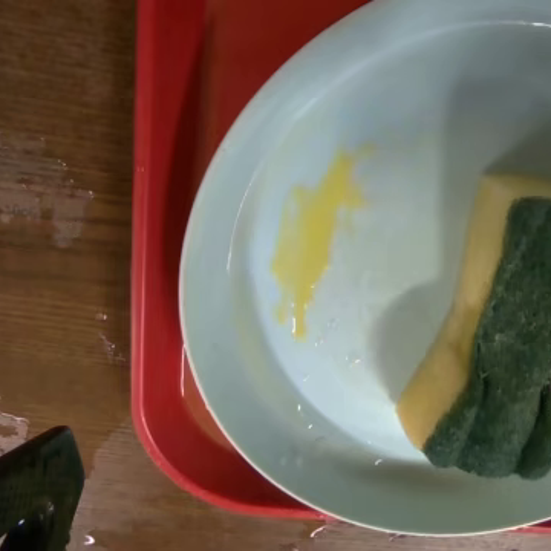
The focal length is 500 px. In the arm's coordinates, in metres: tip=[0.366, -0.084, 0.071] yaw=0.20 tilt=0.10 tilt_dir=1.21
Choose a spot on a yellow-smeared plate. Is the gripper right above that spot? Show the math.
Yellow-smeared plate: pixel (343, 352)
Spot straight below the gripper: (313, 291)
Error right in the picture ≈ 0.011 m
Error up in the picture ≈ -0.025 m
Picture right, in the arm's axes = (cos(yaw), sin(yaw)) = (cos(0.20), sin(0.20)) = (0.980, 0.199)
Picture up, in the arm's axes = (-sin(yaw), cos(yaw)) = (-0.199, 0.980)
Move = error right × picture right + error up × picture up = 0.011 × (0.980, 0.199) + (-0.025) × (-0.199, 0.980) = (0.016, -0.022) m
New position = tip + move = (0.366, -0.084) + (0.016, -0.022) = (0.382, -0.106) m
Distance to move = √(0.016² + (-0.022)²) = 0.027 m
Lined up (within 0.02 m)? 0.027 ≥ 0.02, so no
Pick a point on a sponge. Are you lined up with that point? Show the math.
Sponge: pixel (527, 337)
Spot straight below the gripper: (313, 291)
Error right in the picture ≈ 0.062 m
Error up in the picture ≈ -0.002 m
Picture right, in the arm's axes = (cos(yaw), sin(yaw)) = (cos(0.20), sin(0.20)) = (0.980, 0.199)
Picture up, in the arm's axes = (-sin(yaw), cos(yaw)) = (-0.199, 0.980)
Move = error right × picture right + error up × picture up = 0.062 × (0.980, 0.199) + (-0.002) × (-0.199, 0.980) = (0.061, 0.010) m
New position = tip + move = (0.366, -0.084) + (0.061, 0.010) = (0.427, -0.074) m
Distance to move = √(0.061² + 0.010²) = 0.062 m
Lined up (within 0.02 m)? 0.062 ≥ 0.02, so no
